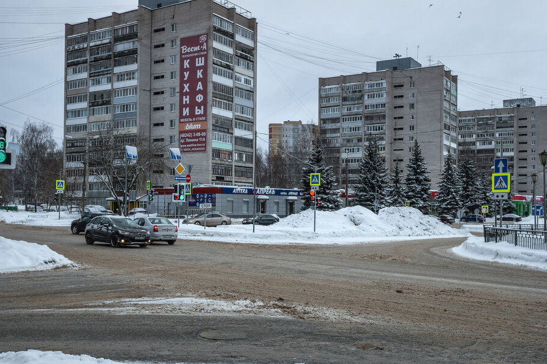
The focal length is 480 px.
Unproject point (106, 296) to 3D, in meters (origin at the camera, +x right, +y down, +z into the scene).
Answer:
(-3.59, 2.45, 10.12)

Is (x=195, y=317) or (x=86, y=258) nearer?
(x=195, y=317)

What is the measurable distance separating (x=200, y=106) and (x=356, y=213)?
143 feet

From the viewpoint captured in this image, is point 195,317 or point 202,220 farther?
point 202,220

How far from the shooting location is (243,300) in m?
9.65

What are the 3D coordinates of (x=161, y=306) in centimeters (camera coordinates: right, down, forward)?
(-212, 235, 891)

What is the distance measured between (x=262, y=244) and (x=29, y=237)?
547 inches

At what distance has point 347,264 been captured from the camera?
1717cm

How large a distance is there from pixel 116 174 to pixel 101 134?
18.0 feet

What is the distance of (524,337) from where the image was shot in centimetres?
690

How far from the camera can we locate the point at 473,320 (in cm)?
806

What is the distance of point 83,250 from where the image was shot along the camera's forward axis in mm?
21300

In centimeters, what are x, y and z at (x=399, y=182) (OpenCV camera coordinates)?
(1792, 13, 6908)

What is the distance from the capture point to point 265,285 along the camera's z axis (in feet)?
38.6

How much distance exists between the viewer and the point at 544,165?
2587cm

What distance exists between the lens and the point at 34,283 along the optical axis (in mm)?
11794

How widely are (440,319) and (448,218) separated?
208 feet

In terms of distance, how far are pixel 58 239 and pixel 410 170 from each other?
51.5 m

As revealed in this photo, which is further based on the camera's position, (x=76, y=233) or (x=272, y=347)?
(x=76, y=233)

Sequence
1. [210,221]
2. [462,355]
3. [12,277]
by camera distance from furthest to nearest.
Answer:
1. [210,221]
2. [12,277]
3. [462,355]

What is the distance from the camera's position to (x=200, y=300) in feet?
31.2

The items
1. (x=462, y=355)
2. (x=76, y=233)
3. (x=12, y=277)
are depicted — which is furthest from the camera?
(x=76, y=233)

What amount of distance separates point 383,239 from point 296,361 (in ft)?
101
